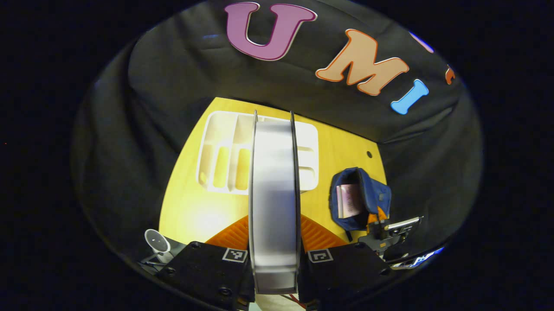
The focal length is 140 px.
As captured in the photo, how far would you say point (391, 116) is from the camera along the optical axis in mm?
532

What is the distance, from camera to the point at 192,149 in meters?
0.50

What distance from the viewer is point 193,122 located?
684mm

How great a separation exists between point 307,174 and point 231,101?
0.57m

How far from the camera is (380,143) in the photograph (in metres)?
0.85

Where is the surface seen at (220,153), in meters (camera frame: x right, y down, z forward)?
(-0.219, -0.021, 0.498)

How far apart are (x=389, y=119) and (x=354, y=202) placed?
556 millimetres

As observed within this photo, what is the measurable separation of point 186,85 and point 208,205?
1.944 feet

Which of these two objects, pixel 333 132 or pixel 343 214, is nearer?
pixel 343 214

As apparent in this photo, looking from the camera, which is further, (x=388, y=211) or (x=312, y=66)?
(x=388, y=211)

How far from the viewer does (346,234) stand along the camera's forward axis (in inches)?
19.90

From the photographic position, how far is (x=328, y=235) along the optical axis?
3.45 inches

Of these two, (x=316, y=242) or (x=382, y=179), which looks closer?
(x=316, y=242)

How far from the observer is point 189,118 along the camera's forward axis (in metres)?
0.64

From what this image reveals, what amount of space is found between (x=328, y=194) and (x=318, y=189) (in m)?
0.06

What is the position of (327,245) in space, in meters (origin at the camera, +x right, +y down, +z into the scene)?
(0.035, 0.070, 0.074)

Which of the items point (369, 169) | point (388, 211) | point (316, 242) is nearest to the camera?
point (316, 242)

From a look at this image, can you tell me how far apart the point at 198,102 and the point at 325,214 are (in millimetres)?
878

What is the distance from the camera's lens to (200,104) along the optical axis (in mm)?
617

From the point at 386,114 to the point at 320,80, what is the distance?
431 millimetres

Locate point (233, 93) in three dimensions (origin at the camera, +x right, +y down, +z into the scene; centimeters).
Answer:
(-21.7, -35.7, 58.8)

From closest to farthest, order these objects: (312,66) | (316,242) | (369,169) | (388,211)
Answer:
(316,242) → (312,66) → (388,211) → (369,169)

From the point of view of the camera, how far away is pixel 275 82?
492 mm
